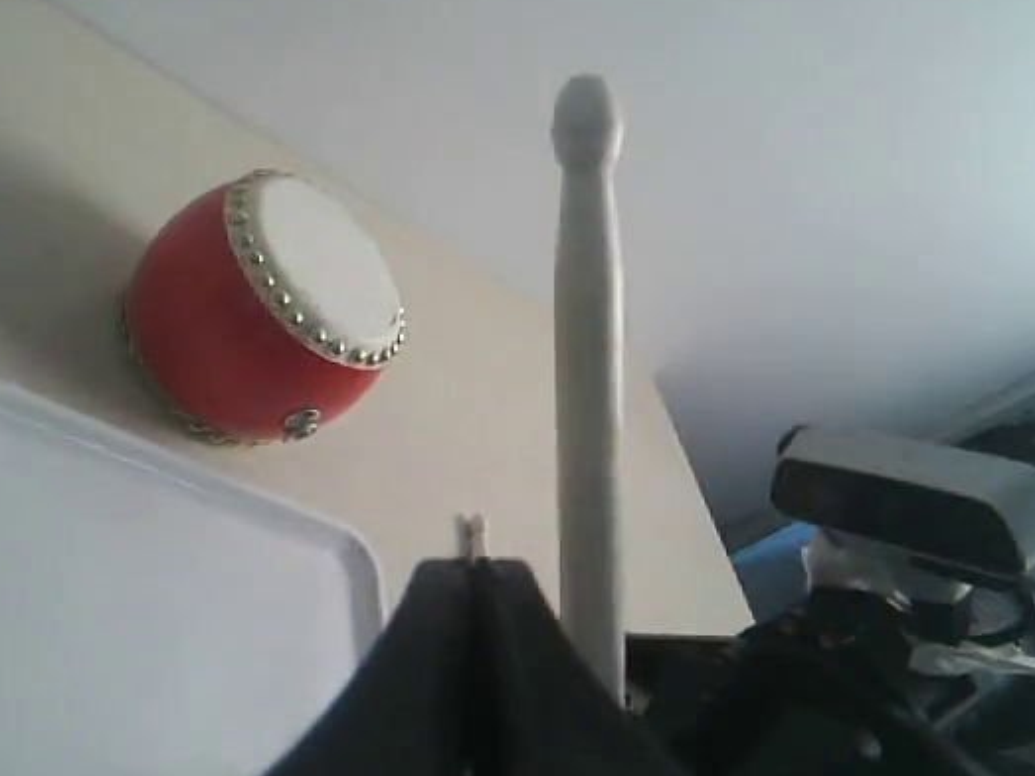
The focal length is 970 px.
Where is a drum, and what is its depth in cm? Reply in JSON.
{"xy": [262, 299], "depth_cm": 46.9}
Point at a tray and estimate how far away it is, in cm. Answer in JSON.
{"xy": [111, 630], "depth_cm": 42.3}
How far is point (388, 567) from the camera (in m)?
0.588
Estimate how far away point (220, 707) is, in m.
0.444
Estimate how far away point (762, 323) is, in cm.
111.4
